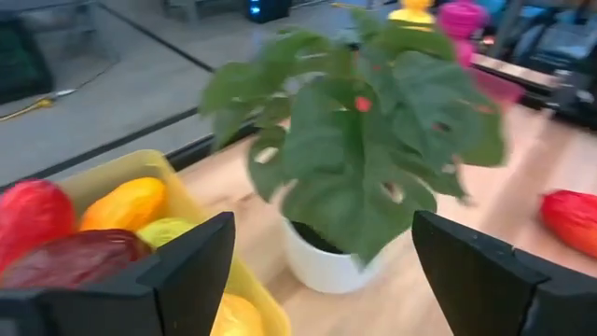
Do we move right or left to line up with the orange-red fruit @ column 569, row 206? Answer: Right
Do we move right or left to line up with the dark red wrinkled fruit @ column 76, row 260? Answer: Left
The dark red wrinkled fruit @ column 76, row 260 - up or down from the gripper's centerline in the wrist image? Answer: Down
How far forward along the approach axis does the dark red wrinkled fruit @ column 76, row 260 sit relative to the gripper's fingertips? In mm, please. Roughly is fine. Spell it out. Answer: Forty-eight millimetres
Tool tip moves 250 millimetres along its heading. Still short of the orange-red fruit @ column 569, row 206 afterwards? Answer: No
